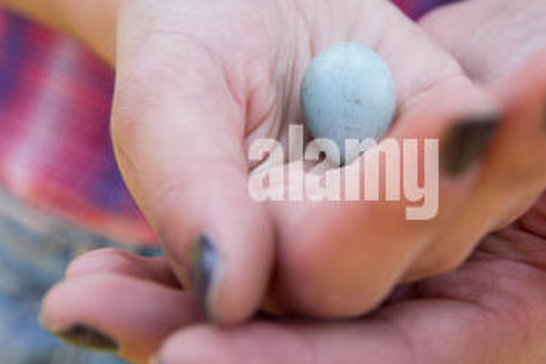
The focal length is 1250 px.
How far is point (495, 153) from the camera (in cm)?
14.9
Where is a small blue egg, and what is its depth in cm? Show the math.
Pixel: (347, 95)
Opposite edges: (347, 162), (349, 43)
Span in pixels = √((349 − 347)² + (162 − 43)²) = 119 px
Real span ≈ 2.1 cm
Distance = focal length × real span ÷ span in pixels = 1250 × 2.1 ÷ 119 = 22.1 cm
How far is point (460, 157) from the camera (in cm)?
14.8
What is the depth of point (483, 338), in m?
0.180
